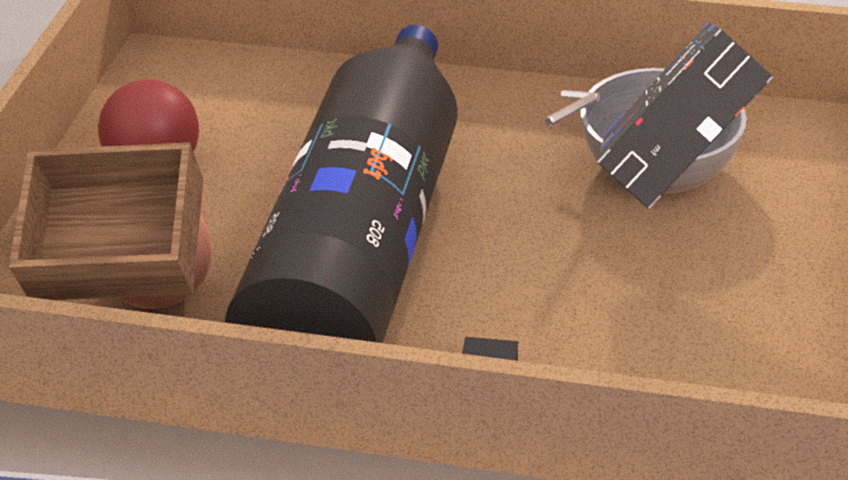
the camera and the bottle at (354,198) more than 2000 mm apart?
No

Is the tray at (108,222) in excess of 500 mm from the lens?
Yes

Depth reading at the box at (681,114)? Answer in millimetres.
Around 823 mm

Depth to the hex key at (581,104), please. Answer in millimetres.
Around 1028 mm

Compute the depth of the surface at (287,334) in camera coordinates. Answer in millimetres.
Around 845 mm

Which is nearer to us in this shot, the surface at (138,293) or the surface at (187,46)?
The surface at (138,293)

Compute the depth of the surface at (9,279) in camera coordinates. Answer in millimetres.
Around 996 mm

